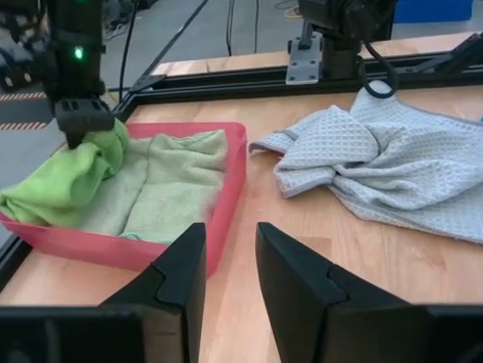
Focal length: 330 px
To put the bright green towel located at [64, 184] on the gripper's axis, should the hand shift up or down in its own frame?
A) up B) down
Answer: B
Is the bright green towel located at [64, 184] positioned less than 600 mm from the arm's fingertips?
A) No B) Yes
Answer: B
